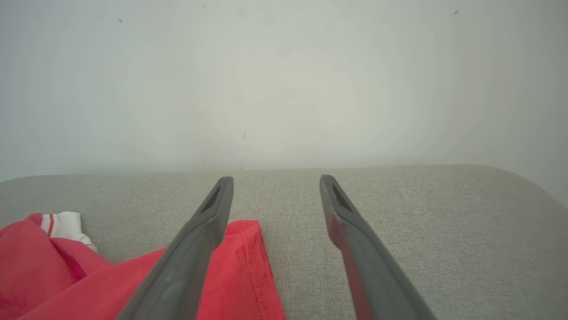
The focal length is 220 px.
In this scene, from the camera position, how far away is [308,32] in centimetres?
36.0

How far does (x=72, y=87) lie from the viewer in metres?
0.458

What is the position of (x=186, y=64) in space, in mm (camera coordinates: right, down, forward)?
(-188, -215, 409)

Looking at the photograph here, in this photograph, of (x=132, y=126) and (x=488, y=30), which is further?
(x=132, y=126)

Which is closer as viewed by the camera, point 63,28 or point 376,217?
point 376,217

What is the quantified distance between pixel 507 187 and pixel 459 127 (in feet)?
0.578

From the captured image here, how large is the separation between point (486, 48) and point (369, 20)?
0.660 ft

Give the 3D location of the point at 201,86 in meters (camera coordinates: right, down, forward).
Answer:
(-0.166, -0.182, 0.429)

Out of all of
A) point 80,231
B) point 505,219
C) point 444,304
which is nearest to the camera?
point 444,304

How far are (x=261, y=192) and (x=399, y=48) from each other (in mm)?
332

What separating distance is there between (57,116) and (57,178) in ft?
0.562

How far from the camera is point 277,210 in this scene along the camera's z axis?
27.7 centimetres

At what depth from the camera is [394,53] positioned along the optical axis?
14.26 inches

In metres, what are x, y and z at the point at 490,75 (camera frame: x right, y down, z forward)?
(0.360, -0.178, 0.360)

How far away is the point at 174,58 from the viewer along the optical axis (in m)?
0.405

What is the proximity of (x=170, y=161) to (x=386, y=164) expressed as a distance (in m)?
0.513

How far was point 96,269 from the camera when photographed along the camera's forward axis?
17.1 centimetres

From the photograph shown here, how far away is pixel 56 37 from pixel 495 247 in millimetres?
780

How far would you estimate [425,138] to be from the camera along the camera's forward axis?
43.5 centimetres

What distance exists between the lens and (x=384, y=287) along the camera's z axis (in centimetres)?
5.9

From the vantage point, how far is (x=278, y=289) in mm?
191

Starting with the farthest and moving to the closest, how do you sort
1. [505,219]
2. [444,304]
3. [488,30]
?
[488,30] > [505,219] > [444,304]

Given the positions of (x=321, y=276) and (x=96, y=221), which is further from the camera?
(x=96, y=221)
